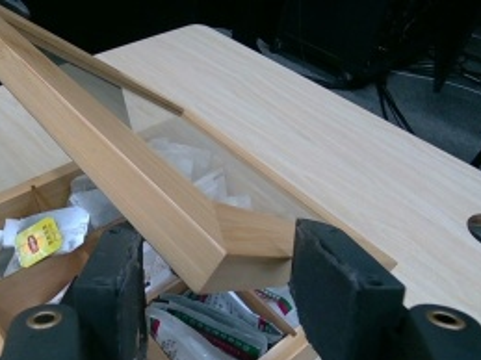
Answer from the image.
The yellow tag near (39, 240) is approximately 1 inch in width.
